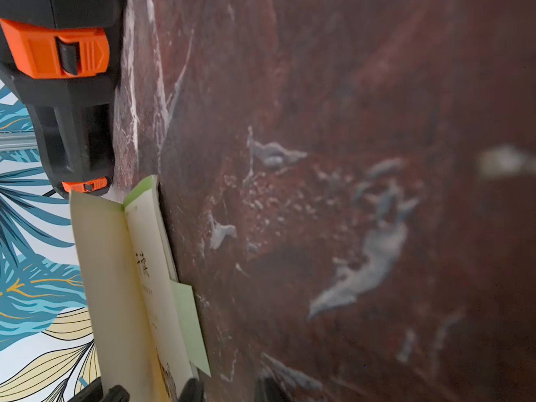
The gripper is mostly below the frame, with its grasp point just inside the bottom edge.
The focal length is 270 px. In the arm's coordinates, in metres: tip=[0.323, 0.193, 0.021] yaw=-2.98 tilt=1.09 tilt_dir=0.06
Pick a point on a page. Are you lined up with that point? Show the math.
Page: pixel (130, 367)
Spot straight below the gripper: (259, 378)
Error right in the picture ≈ -0.096 m
Error up in the picture ≈ -0.064 m (measured in the arm's xy plane; from this camera angle, the point appears above the landing spot)
Picture right, in the arm's axes = (cos(yaw), sin(yaw)) = (cos(-2.98), sin(-2.98)) = (-0.987, -0.161)
Picture up, in the arm's axes = (-sin(yaw), cos(yaw)) = (0.161, -0.987)
Move = error right · picture right + error up · picture up = -0.096 · (-0.987, -0.161) + (-0.064) · (0.161, -0.987) = (0.084, 0.079) m
Target = tip + move = (0.323, 0.193) + (0.084, 0.079) = (0.407, 0.272) m
Length of the move = √(0.084² + 0.079²) = 0.115 m
Lined up (within 0.02 m)? 0.115 ≥ 0.02, so no
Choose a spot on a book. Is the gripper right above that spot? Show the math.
Book: pixel (149, 342)
Spot straight below the gripper: (259, 378)
Error right in the picture ≈ -0.112 m
Error up in the picture ≈ -0.064 m (measured in the arm's xy plane; from this camera angle, the point appears above the landing spot)
Picture right, in the arm's axes = (cos(yaw), sin(yaw)) = (cos(-2.98), sin(-2.98)) = (-0.987, -0.161)
Picture up, in the arm's axes = (-sin(yaw), cos(yaw)) = (0.161, -0.987)
Move = error right · picture right + error up · picture up = -0.112 · (-0.987, -0.161) + (-0.064) · (0.161, -0.987) = (0.100, 0.081) m
Target = tip + move = (0.323, 0.193) + (0.100, 0.081) = (0.423, 0.274) m
Length of the move = √(0.100² + 0.081²) = 0.129 m
Lined up (within 0.02 m)? 0.129 ≥ 0.02, so no
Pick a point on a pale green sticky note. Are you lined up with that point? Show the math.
Pale green sticky note: pixel (181, 289)
Spot straight below the gripper: (259, 378)
Error right in the picture ≈ -0.075 m
Error up in the picture ≈ -0.005 m (measured in the arm's xy plane; from this camera angle, the point appears above the landing spot)
Picture right, in the arm's axes = (cos(yaw), sin(yaw)) = (cos(-2.98), sin(-2.98)) = (-0.987, -0.161)
Picture up, in the arm's axes = (-sin(yaw), cos(yaw)) = (0.161, -0.987)
Move = error right · picture right + error up · picture up = -0.075 · (-0.987, -0.161) + (-0.005) · (0.161, -0.987) = (0.073, 0.017) m
Target = tip + move = (0.323, 0.193) + (0.073, 0.017) = (0.396, 0.210) m
Length of the move = √(0.073² + 0.017²) = 0.075 m
Lined up (within 0.02 m)? 0.075 ≥ 0.02, so no
